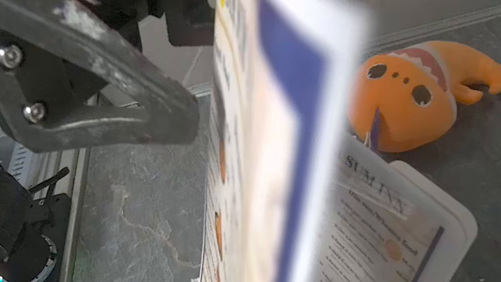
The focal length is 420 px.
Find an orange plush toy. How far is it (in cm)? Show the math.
Pixel: (411, 86)
Endpoints: (419, 44), (444, 133)
Size in the image = sqrt((444 - 419)^2 + (133 - 44)^2) = 92 px
Real size: about 10.1 cm
Depth = focal length * real size / size in the image = 420 * 10.1 / 92 = 46.1 cm
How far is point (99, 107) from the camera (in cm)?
14.9
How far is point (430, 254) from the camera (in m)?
0.242
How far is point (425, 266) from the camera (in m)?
0.251
